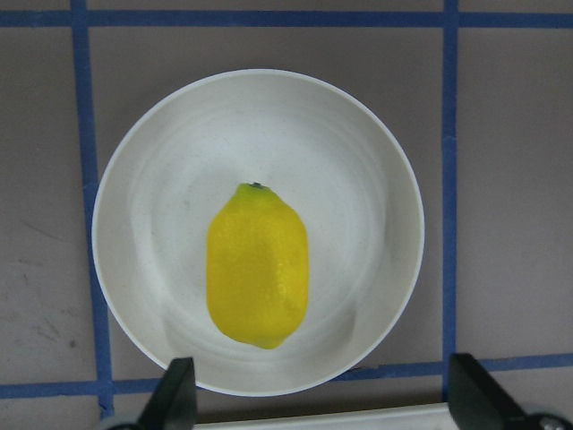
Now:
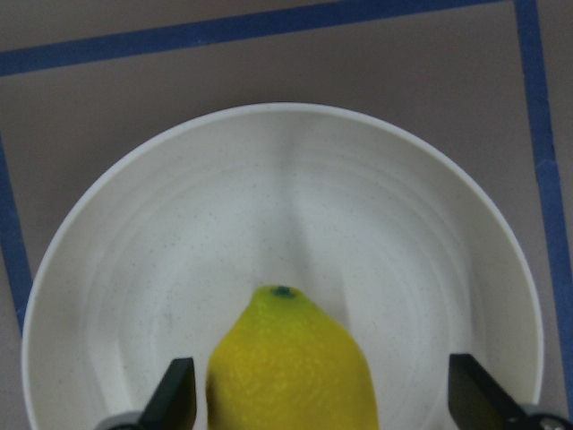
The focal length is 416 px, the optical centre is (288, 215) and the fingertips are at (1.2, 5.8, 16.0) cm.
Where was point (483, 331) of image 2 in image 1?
[390, 240]
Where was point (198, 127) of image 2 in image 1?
[226, 78]
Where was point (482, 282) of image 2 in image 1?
[393, 207]
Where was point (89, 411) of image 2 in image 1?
[126, 256]
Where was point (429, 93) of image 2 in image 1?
[379, 79]
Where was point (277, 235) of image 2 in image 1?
[266, 159]
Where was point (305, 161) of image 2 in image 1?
[292, 112]
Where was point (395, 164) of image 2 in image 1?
[348, 121]
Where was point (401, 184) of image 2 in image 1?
[351, 136]
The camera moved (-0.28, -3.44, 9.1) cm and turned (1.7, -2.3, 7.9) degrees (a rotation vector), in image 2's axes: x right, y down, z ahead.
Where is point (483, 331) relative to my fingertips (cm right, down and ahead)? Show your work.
Match in image 1: (390, 240)
Lens distortion: small
Without the rotation = (390, 240) rotated by (-1.7, 2.3, -7.9) degrees = (411, 237)
Disparity in y = 237 - 331 = -94 px
Pixels from centre = 237 - 215 = 22 px
Depth = (focal length × move down - pixels from centre × move ahead) / disparity = (416 × (-3.44) - 22 × 9.1) / (-94) = (-1431.04 - 200.2) / (-94) = -1631.24 / (-94) = 17.4 cm
Right of the camera = (x - centre x) × depth / focal length = (483 - 288) × 17.4 / 416 = 8.2 cm
Down from the camera = (y - centre y) × depth / focal length = (331 - 215) × 17.4 / 416 = 4.9 cm
Offset = (right, down, depth) - fingertips = (8.2, 4.9, 17.4) - (1.2, 5.8, 16.0) = (7.0, -0.9, 1.4) cm
If I closed now, would that point be between the fingertips? no
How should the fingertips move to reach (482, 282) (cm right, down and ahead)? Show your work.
Match in image 1: (393, 207)
Lens distortion: small
Without the rotation = (393, 207) rotated by (-1.7, 2.3, -7.9) degrees = (410, 204)
Disparity in y = 204 - 282 = -78 px
Pixels from centre = 204 - 215 = -11 px
Depth = (focal length × move down - pixels from centre × move ahead) / disparity = (416 × (-3.44) - (-11) × 9.1) / (-78) = (-1431.04 - (-100.1)) / (-78) = -1330.94 / (-78) = 17.1 cm
Right of the camera = (x - centre x) × depth / focal length = (482 - 288) × 17.1 / 416 = 8.0 cm
Down from the camera = (y - centre y) × depth / focal length = (282 - 215) × 17.1 / 416 = 2.8 cm
Offset = (right, down, depth) - fingertips = (8.0, 2.8, 17.1) - (1.2, 5.8, 16.0) = (6.8, -3.0, 1.1) cm
If I closed now, would that point be between the fingertips? no
